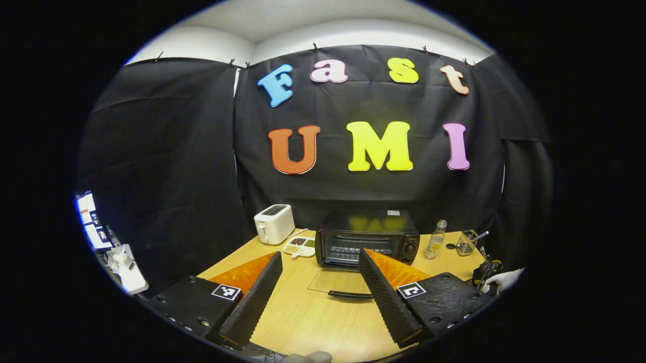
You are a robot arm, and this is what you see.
depth from camera for the surface at [369, 112]
Round it. Answer: 74cm
From the camera's viewpoint, is the surface at [237, 152] closer in than the surface at [285, 243]? Answer: no
Check: the surface at [301, 217] nearer than 150cm to camera? Answer: yes
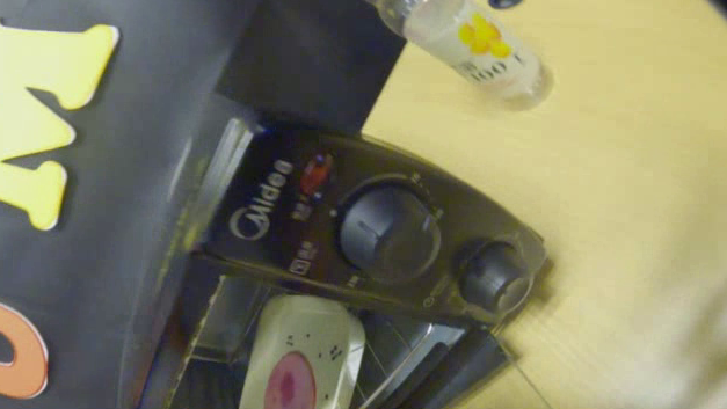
depth from camera for the surface at [290, 11]
Round it. Answer: 46cm
From the camera's viewpoint, is the surface at [299, 146] closer in than the surface at [36, 151]? Answer: yes
Check: the surface at [87, 104] nearer than 20cm to camera? Answer: no
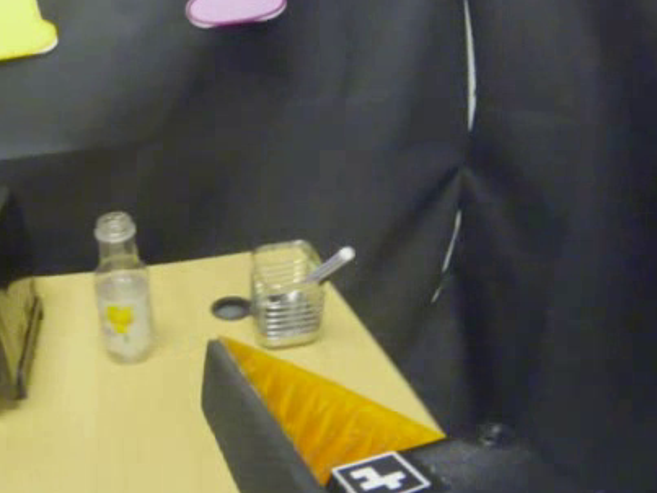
depth from camera for the surface at [142, 289]
Round it. Answer: 54cm
From the camera's viewpoint, is the surface at [339, 204] closer in than the surface at [105, 462]? Answer: no
Check: the surface at [141, 301] nearer than 75cm to camera? Answer: yes
